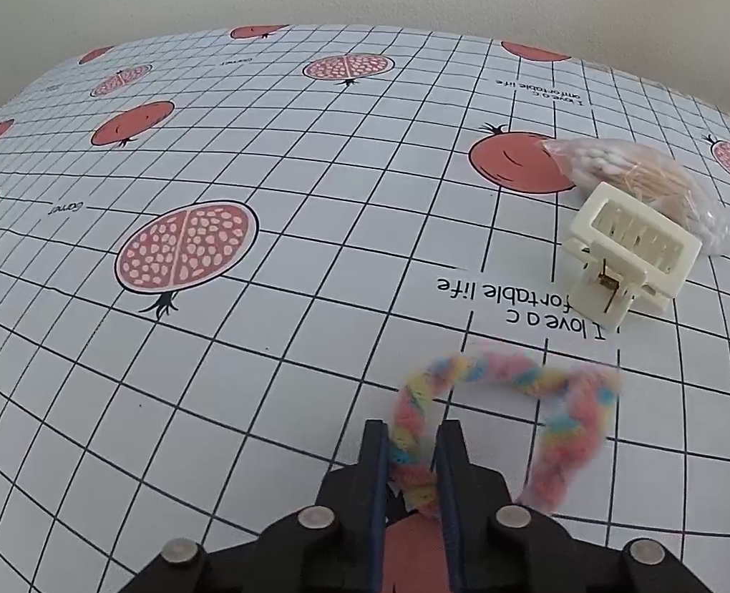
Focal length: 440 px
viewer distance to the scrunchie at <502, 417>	13.1 cm
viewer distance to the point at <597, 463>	11.7 cm
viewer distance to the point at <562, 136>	24.0 cm
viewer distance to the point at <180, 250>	19.0 cm
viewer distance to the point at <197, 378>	14.7 cm
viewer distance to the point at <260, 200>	20.9 cm
